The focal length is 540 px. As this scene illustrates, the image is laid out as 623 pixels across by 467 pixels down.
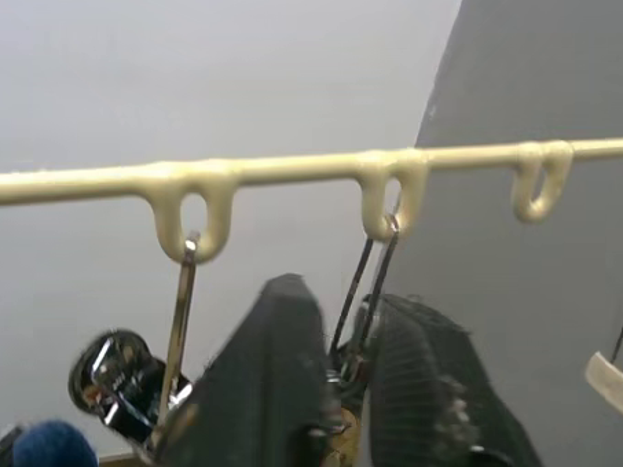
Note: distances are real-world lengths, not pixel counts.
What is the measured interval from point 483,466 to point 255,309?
0.042 metres

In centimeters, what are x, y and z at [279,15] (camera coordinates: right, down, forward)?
(-3.9, -25.9, 66.3)

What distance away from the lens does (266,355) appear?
0.075 meters

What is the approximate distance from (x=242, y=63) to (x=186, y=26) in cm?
7.7

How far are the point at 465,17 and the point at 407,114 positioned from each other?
149mm

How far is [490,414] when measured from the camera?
2.74 inches

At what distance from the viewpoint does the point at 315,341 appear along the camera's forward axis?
80 mm

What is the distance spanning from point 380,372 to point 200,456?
0.032 m

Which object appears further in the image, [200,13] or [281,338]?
[200,13]

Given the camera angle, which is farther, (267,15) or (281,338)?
(267,15)

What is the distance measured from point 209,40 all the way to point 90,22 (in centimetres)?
12.9

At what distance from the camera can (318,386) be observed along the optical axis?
0.071 meters

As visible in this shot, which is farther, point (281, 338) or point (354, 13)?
point (354, 13)

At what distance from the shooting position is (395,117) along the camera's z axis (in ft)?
2.658

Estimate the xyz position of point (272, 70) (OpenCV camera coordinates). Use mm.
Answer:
(-49, -202, 689)

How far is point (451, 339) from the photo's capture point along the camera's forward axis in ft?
0.270

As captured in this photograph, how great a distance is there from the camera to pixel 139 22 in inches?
23.62

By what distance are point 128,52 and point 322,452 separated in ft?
2.047

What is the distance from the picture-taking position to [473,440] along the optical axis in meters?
0.065

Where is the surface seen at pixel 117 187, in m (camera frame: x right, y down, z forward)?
(-0.039, -0.009, 0.108)

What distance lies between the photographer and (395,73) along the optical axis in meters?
0.777
